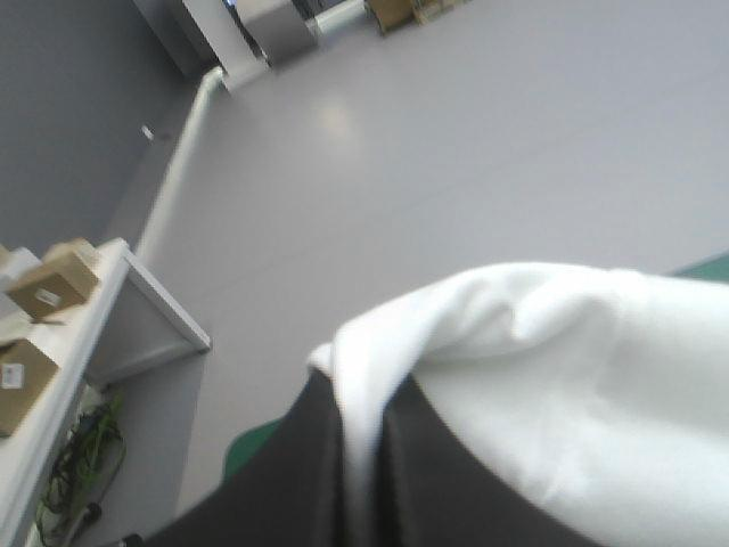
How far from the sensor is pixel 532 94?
9.521 feet

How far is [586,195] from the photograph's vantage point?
2.096m

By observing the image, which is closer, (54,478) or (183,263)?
(54,478)

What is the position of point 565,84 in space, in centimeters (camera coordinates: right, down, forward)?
(101.9, -79.7, 281.1)

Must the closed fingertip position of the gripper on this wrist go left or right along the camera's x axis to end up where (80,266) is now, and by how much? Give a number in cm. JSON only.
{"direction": "left", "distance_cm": 98.3}

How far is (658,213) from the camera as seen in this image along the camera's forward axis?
6.088 ft

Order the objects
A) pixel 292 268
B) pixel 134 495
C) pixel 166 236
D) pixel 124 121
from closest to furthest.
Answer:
pixel 134 495 → pixel 292 268 → pixel 166 236 → pixel 124 121

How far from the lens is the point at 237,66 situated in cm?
650.0

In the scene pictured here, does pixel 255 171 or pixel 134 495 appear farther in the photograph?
pixel 255 171

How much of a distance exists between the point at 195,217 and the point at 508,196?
2249 millimetres

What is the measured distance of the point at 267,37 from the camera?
5.961m

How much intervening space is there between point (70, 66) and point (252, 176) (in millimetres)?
2002

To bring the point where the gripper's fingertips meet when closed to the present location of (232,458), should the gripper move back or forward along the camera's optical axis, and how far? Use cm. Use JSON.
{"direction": "forward", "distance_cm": 65.4}

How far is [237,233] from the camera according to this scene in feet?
10.844

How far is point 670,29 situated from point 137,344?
9.564 feet

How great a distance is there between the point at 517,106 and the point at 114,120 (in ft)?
11.928

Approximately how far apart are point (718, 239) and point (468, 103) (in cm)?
176.2

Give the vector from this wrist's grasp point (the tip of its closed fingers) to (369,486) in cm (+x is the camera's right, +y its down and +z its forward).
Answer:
(0.0, 0.7, -3.0)

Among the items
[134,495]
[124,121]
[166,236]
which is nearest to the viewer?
[134,495]

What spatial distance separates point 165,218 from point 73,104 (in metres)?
1.342

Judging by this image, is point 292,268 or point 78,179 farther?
point 78,179

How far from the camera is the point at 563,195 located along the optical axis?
7.083 ft

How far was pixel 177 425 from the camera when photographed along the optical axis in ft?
7.306

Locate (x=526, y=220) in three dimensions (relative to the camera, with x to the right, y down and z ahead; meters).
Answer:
(0.635, -0.095, 2.147)

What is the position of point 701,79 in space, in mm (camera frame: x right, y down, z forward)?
(1385, -676, 2311)

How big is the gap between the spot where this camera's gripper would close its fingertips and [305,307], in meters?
2.331

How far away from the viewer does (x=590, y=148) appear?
90.52 inches
